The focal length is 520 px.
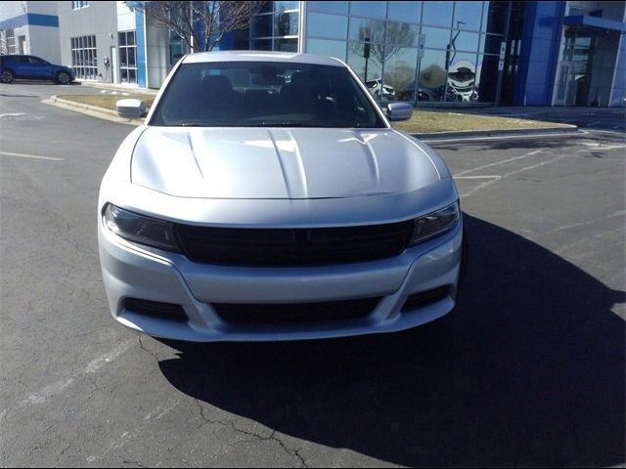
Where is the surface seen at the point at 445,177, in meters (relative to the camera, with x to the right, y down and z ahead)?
(0.75, -0.32, 2.97)

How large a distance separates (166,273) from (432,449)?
1413mm

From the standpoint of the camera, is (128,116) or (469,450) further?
(128,116)

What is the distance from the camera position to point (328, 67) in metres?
4.50

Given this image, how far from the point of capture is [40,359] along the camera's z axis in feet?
9.58

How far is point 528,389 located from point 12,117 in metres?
15.7

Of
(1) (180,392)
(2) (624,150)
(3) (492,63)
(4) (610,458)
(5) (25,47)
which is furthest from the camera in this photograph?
(5) (25,47)

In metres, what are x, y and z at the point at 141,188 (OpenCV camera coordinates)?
(-0.85, -0.23, 2.59)

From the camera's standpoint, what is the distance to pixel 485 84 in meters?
27.8

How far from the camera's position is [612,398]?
8.69 feet

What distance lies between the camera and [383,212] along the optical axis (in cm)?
249

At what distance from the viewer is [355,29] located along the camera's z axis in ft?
73.2

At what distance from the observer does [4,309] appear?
137 inches

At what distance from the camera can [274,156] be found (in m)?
2.87

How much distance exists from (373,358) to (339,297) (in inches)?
27.7

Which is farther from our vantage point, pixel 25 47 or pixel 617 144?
pixel 25 47

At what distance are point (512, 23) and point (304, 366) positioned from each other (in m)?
29.7

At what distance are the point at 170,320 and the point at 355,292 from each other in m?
0.89

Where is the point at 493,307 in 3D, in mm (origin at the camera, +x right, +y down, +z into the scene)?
(1248, 504, 3631)

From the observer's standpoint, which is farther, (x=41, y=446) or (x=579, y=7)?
(x=579, y=7)

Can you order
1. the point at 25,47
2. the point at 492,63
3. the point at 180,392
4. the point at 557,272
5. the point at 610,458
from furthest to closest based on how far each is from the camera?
the point at 25,47
the point at 492,63
the point at 557,272
the point at 180,392
the point at 610,458

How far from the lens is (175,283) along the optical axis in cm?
240

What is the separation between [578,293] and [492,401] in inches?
68.3
